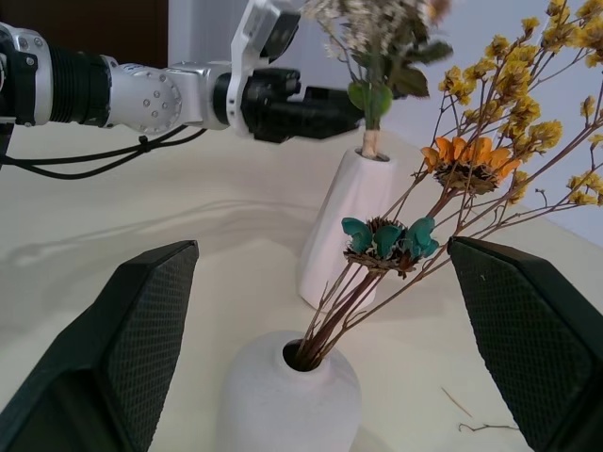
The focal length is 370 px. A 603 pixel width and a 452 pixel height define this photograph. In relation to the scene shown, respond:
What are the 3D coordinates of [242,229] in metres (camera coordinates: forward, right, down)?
(0.448, -0.063, 0.005)

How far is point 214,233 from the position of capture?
17.00 inches

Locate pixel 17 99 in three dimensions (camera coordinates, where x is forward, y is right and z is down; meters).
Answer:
(0.250, -0.189, -0.085)

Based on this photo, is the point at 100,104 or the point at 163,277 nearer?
the point at 163,277

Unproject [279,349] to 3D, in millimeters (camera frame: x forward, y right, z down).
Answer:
(185, -8, 62)

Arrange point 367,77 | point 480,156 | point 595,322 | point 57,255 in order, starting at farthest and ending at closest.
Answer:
1. point 57,255
2. point 367,77
3. point 480,156
4. point 595,322

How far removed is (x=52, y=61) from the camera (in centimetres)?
26.0

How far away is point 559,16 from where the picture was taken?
0.169 meters

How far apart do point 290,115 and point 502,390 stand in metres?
0.264

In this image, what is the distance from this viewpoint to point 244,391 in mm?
176

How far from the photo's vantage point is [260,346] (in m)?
0.195

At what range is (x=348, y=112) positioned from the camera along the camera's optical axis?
29.5cm

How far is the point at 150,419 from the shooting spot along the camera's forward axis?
0.234ft

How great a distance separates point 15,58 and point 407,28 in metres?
0.251

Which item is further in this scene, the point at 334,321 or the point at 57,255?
the point at 57,255

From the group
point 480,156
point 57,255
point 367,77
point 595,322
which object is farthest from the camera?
point 57,255

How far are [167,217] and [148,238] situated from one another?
0.046m

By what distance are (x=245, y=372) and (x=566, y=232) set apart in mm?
618

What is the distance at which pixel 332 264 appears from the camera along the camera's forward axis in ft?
1.084

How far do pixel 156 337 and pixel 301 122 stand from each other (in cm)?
25.6

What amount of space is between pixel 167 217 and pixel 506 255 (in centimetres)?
41.2

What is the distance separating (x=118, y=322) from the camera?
0.203 feet

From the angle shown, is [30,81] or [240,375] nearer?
[240,375]
